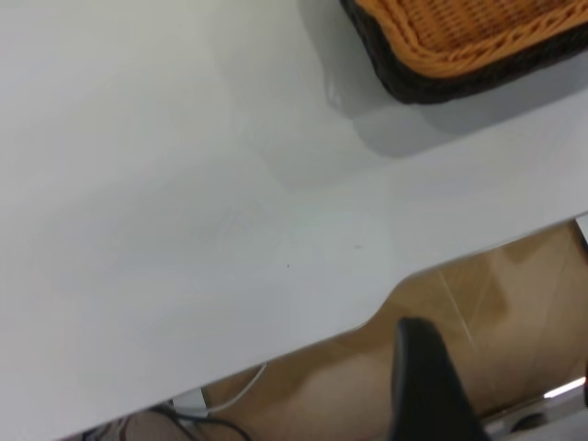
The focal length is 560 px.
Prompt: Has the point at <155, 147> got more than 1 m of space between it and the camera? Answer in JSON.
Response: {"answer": false}

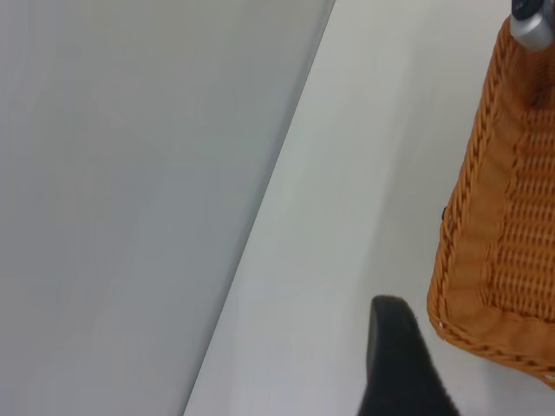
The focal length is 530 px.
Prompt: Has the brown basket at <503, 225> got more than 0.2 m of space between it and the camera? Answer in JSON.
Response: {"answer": true}

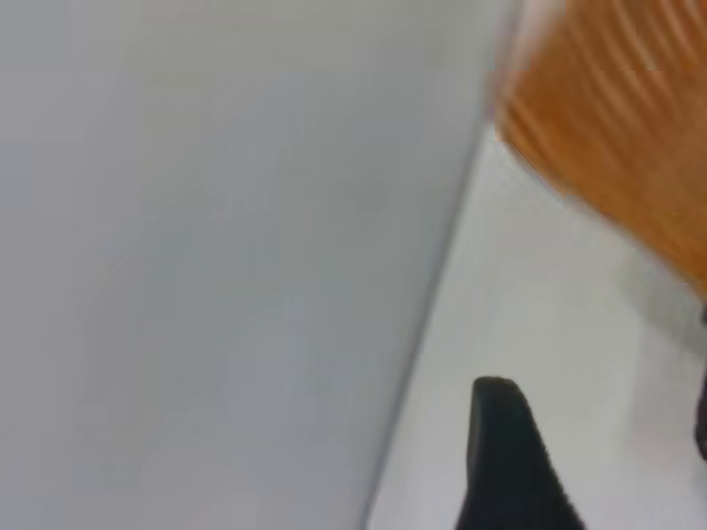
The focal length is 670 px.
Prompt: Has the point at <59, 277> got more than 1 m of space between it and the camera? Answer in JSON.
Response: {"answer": false}

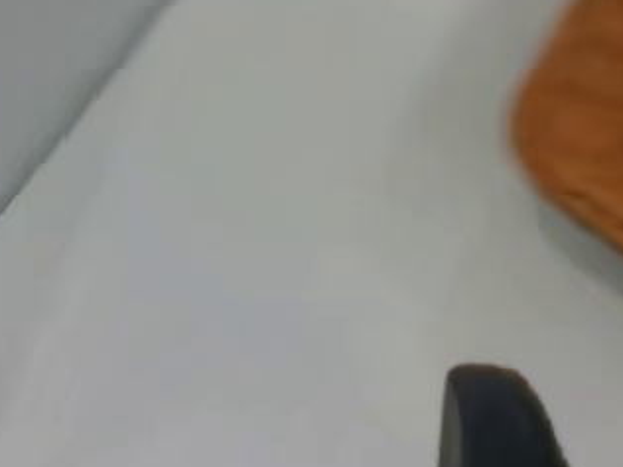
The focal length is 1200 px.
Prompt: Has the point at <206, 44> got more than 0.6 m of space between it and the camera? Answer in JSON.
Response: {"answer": true}

